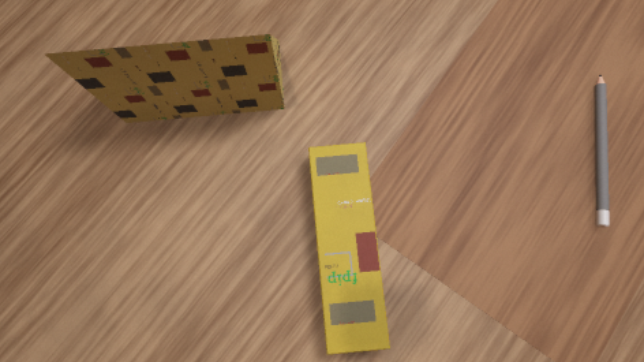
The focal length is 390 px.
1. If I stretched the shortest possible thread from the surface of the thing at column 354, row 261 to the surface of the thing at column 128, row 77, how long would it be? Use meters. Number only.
0.051
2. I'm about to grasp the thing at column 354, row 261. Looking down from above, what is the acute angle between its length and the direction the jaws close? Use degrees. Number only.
85
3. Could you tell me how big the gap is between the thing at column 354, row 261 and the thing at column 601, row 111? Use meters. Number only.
0.191
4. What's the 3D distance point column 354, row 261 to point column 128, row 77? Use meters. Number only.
0.219
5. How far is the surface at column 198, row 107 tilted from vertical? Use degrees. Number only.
0
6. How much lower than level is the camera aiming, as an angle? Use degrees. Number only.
75
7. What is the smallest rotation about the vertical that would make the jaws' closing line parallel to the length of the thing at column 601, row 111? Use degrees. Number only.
83
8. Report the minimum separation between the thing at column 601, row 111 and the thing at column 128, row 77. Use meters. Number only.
0.280
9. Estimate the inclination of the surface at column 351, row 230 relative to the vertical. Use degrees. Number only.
90
